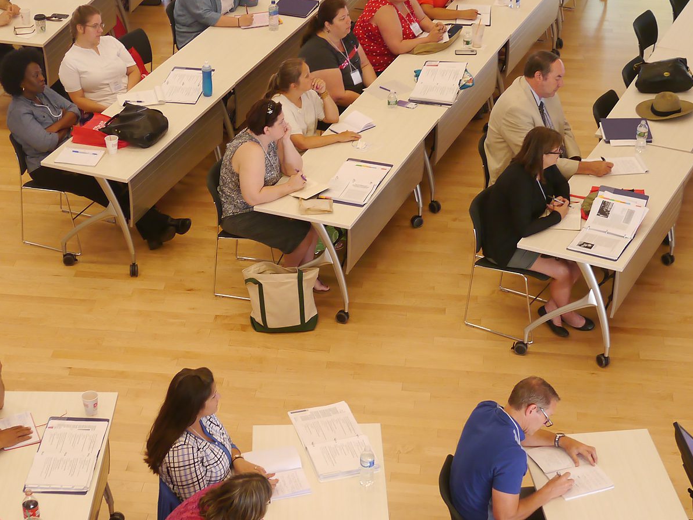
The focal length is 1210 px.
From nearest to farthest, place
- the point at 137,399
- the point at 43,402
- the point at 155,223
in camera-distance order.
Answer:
the point at 43,402
the point at 137,399
the point at 155,223

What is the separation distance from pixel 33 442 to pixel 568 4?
24.6 feet

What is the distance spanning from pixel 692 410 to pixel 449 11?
148 inches

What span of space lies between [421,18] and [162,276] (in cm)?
286

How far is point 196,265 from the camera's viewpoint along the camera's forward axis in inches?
305

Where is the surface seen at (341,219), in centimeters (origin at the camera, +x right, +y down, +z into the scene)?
(-3, -23, 689)

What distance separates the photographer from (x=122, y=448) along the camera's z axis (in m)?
6.22

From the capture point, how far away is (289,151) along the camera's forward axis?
280 inches

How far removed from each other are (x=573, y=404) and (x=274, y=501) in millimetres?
2310

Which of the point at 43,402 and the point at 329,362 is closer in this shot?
the point at 43,402

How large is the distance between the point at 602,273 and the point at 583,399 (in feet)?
2.83

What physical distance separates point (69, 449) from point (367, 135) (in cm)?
321

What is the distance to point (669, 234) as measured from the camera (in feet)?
26.1

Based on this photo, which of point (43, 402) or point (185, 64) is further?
point (185, 64)

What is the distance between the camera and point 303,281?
7.03m

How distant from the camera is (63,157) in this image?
7.28 m

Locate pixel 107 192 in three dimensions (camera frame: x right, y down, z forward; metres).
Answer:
(-1.45, -0.41, 7.32)

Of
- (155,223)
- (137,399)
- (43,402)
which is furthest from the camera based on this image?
(155,223)

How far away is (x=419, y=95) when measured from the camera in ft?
26.5

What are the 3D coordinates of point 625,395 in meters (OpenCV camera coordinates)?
(1.52, 0.74, 6.75)

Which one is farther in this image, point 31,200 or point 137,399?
point 31,200

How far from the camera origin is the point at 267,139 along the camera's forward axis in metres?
7.03

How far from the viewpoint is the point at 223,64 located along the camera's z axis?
8.38 meters
